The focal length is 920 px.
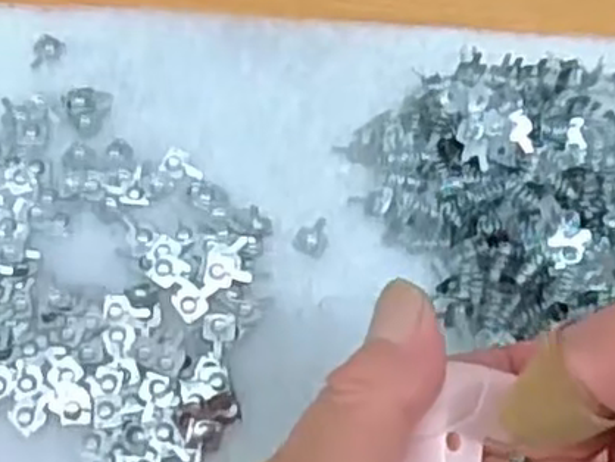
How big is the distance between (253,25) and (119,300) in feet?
0.38

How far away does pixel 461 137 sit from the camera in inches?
11.72

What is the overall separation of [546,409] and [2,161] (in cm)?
20.0

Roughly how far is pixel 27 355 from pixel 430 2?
7.90 inches

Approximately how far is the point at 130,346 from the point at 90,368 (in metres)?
0.01

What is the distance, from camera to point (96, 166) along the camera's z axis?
0.30 m

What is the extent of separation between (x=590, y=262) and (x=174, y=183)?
132mm

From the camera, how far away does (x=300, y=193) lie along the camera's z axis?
30.7 centimetres

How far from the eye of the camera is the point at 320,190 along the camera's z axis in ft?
1.01

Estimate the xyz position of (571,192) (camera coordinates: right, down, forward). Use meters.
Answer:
(0.081, -0.012, 0.289)

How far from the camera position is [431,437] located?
199 millimetres

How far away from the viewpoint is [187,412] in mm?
271

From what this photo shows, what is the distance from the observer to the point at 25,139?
30.5cm

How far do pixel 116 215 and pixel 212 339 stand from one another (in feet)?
0.17

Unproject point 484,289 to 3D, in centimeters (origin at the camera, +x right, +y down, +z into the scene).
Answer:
(5.4, 1.8, 28.7)

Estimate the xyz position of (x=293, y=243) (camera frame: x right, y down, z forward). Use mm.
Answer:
(-5, 4, 298)

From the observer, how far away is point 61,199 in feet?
0.98

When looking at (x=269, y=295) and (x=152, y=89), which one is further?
(x=152, y=89)

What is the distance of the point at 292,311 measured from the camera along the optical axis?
0.950 ft
